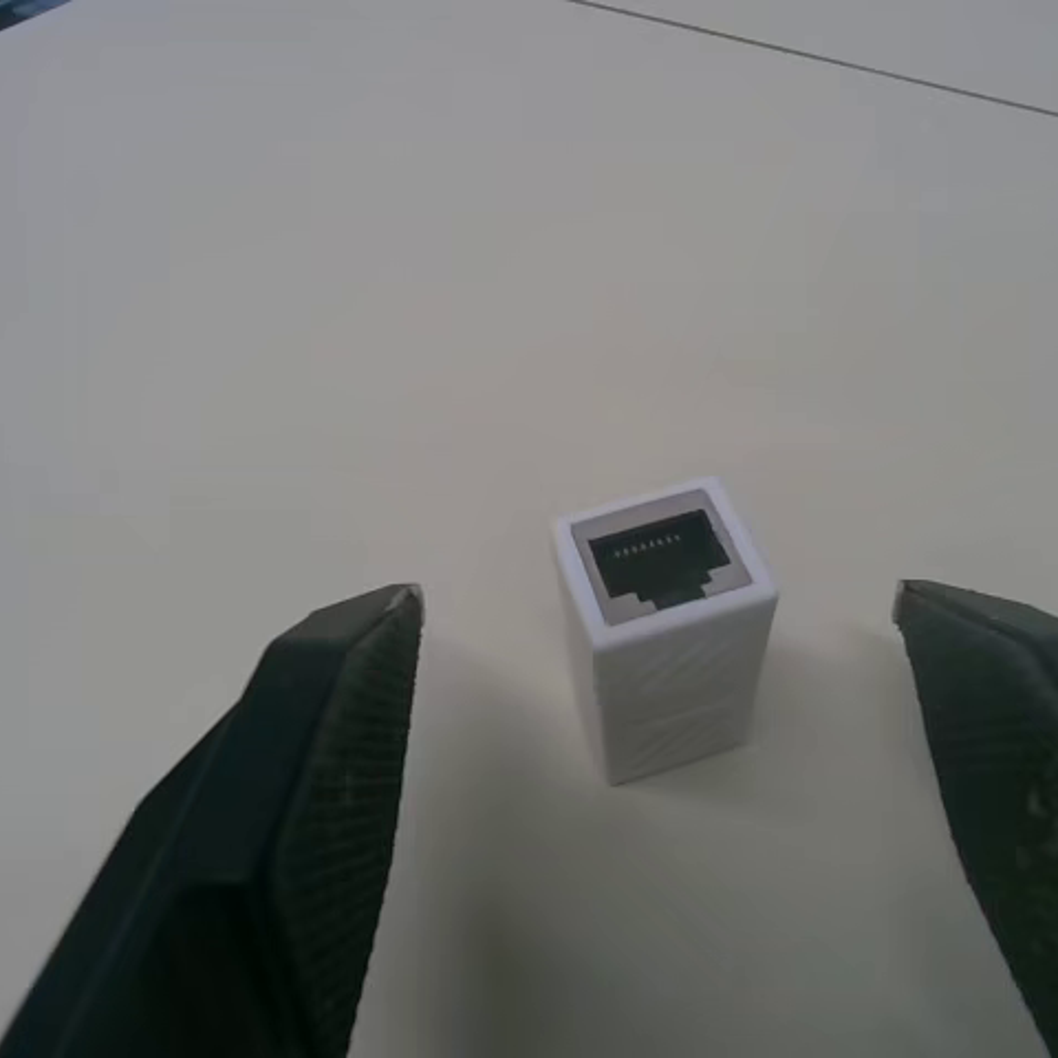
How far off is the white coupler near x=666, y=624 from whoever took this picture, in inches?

3.4

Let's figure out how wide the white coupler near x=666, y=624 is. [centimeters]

2.0

